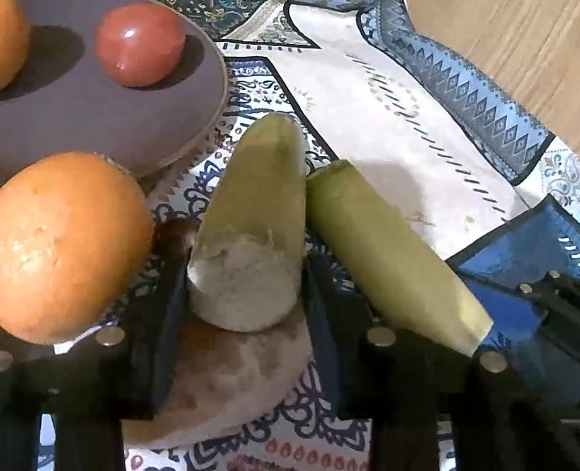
Input: Please give distance of the brown plate at (61, 134) from the surface at (380, 49).
Output: 33.8cm
Input: Give the depth of the brown plate at (61, 134) relative to the camera.
Output: 15.4cm
Input: Estimate, in the real 3D scene, the distance from the surface at (154, 123) to the surface at (184, 376).
Output: 12.9cm
Input: Estimate, in the real 3D scene, the distance from the surface at (462, 98) to the surface at (308, 391).
Output: 32.8cm
Input: Can you tell me whether the surface at (408, 67) or the surface at (154, 123) is closer to the camera?
Output: the surface at (154, 123)
